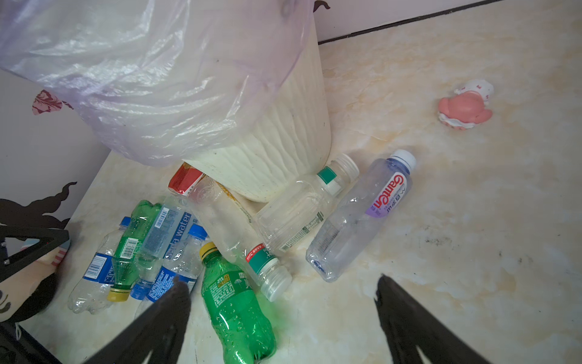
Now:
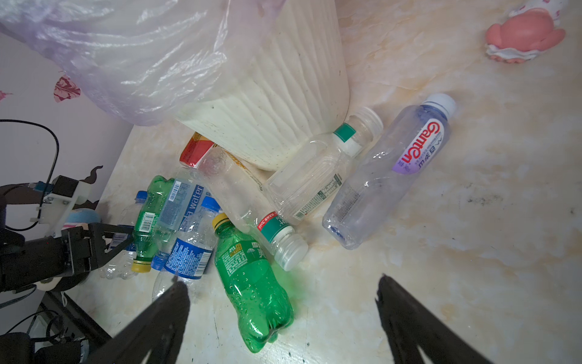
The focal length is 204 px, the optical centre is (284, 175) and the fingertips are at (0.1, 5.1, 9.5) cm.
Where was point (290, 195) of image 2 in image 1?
[277, 229]
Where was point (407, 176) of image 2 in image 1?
[378, 219]
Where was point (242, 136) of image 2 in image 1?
[237, 175]
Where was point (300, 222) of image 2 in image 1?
[285, 253]
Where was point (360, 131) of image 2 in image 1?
[339, 175]
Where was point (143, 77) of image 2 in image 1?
[162, 134]
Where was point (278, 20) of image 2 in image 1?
[278, 93]
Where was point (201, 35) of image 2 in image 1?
[218, 107]
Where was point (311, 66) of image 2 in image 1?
[301, 123]
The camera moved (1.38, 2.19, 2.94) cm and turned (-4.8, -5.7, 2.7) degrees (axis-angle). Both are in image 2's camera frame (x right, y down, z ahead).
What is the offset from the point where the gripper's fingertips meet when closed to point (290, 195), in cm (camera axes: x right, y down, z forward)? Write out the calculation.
In image 1: (277, 229)
Lens distortion: small, but non-square pixels can throw off triangulation
Depth ≈ 25.0 cm
Right of the camera ≈ 0.7 cm
Down from the camera ≈ 2.3 cm
From the fingertips = (right, down, depth) - fingertips = (0.7, 2.3, 25.0) - (0.1, 5.1, 9.5) = (0.6, -2.8, 15.5) cm
Between the fingers? no
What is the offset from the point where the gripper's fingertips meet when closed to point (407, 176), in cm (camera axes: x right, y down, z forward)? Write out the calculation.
In image 1: (378, 219)
Lens distortion: small, but non-square pixels can throw off triangulation
Depth ≈ 20.9 cm
Right of the camera = (x - centre x) * depth / focal length = (407 - 284) * 20.9 / 204 = 12.6 cm
Down from the camera = (y - centre y) * depth / focal length = (176 - 175) * 20.9 / 204 = 0.1 cm
From the fingertips = (right, down, depth) - fingertips = (12.6, 0.1, 20.9) - (0.1, 5.1, 9.5) = (12.5, -5.0, 11.4) cm
Between the fingers? no
